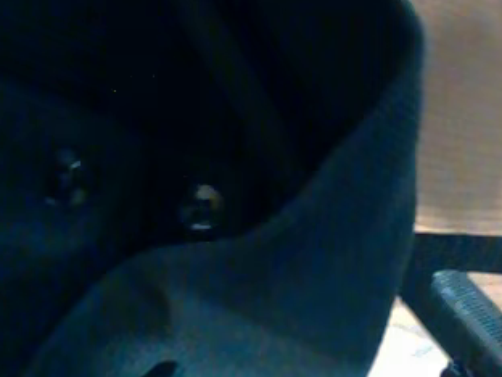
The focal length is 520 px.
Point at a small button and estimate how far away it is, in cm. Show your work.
Location: (66, 176)
Edges: (66, 207), (71, 151)
Apparent size = √((71 - 66)² + (207 - 151)²) = 56 px
Real size ≈ 1.4 cm
Distance from the camera = focal length × real size / apparent size = 520 × 1.4 / 56 = 13.0 cm
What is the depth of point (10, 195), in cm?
12.6
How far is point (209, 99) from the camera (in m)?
0.146
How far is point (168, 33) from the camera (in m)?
0.139
